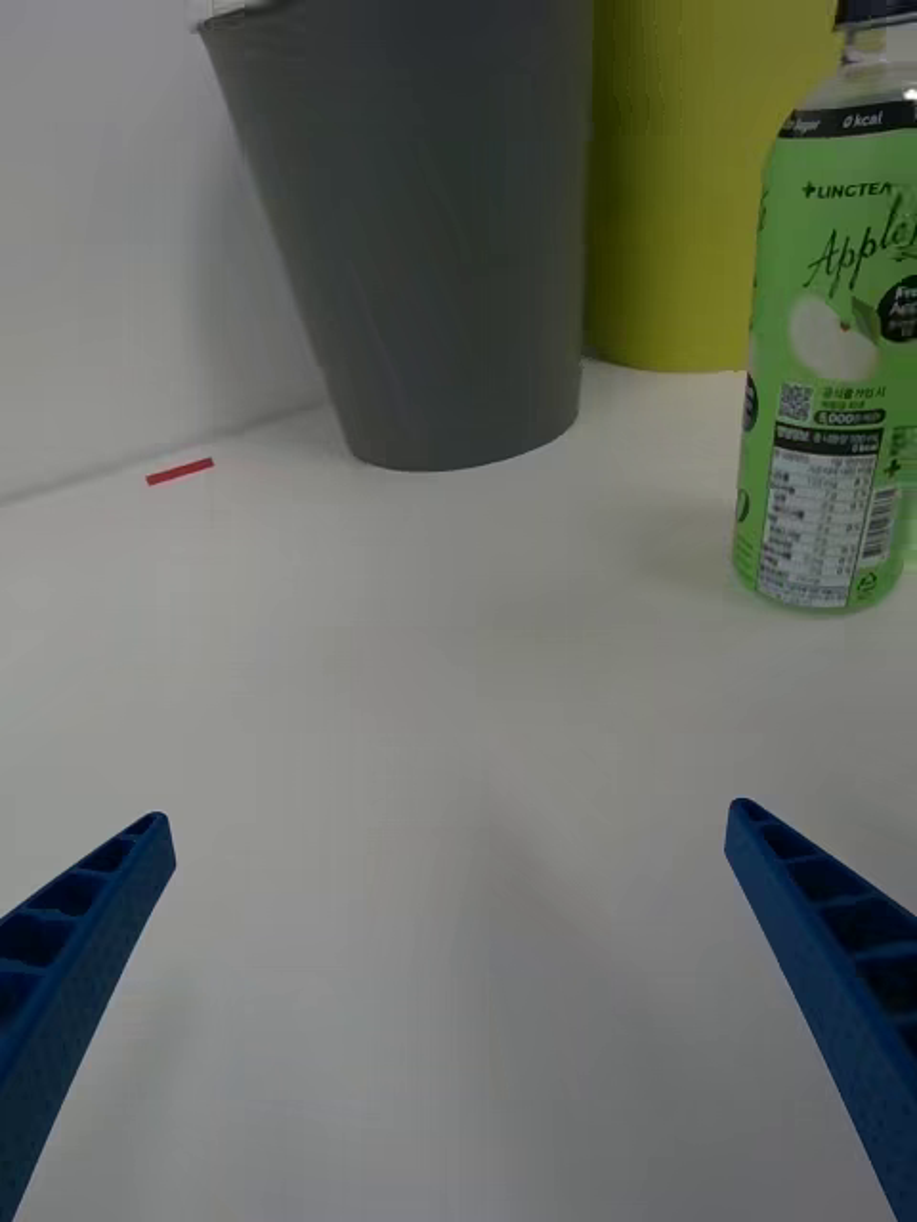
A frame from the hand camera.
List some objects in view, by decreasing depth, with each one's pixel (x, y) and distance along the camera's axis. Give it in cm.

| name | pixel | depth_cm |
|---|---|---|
| red tape strip | [201, 464] | 51.6 |
| yellow container | [692, 98] | 40.8 |
| gray bin | [419, 167] | 34.1 |
| green bottle | [830, 442] | 24.9 |

